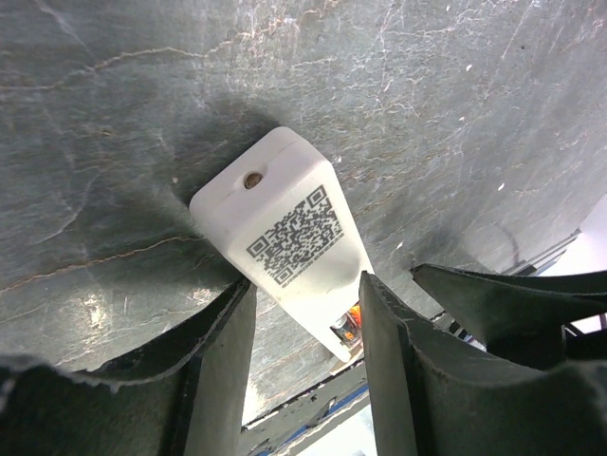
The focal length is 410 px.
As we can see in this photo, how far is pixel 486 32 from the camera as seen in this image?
5.68 inches

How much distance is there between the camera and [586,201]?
530 millimetres

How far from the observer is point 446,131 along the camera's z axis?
0.172 metres

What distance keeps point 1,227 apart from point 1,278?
14mm

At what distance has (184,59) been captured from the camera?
0.084m

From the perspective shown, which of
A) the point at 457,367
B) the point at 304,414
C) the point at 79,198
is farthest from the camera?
the point at 304,414

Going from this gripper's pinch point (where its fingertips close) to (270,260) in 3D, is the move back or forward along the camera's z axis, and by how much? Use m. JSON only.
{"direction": "back", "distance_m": 0.037}

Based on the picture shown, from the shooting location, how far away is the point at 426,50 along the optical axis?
0.426 feet

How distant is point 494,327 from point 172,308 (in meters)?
0.205

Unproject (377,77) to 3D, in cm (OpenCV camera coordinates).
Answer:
(2.2, -4.6, 12.3)

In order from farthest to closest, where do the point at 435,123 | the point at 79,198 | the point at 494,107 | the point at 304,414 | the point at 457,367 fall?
the point at 304,414, the point at 494,107, the point at 435,123, the point at 79,198, the point at 457,367

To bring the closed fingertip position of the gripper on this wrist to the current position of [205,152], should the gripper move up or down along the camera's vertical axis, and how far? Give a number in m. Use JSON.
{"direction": "up", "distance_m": 0.038}

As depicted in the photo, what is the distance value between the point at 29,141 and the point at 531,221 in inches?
16.47

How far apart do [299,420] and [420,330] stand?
0.247 m

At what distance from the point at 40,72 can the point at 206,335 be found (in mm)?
58

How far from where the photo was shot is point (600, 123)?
326 millimetres

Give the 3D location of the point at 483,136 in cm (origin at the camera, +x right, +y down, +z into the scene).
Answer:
(8.8, -4.5, 19.8)

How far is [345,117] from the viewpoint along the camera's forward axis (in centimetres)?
12.6

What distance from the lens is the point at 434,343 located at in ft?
0.273

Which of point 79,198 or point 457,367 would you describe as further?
point 79,198

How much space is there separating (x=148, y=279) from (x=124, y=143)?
0.147 ft

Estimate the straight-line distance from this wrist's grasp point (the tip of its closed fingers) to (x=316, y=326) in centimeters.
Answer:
2.2

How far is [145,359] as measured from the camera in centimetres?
7.3

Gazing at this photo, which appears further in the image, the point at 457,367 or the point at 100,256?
the point at 100,256

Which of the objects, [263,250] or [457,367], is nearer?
[457,367]

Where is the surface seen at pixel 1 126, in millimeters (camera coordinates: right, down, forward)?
(-52, -18, 71)

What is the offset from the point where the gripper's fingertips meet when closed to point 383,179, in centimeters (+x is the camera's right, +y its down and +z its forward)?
(3.1, -3.9, 1.4)
